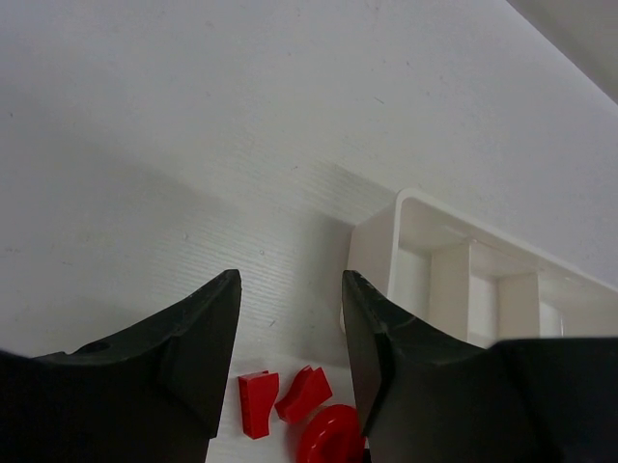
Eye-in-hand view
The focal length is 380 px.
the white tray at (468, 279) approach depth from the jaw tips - 0.065 m.
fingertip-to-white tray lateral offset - Right by 0.120 m.
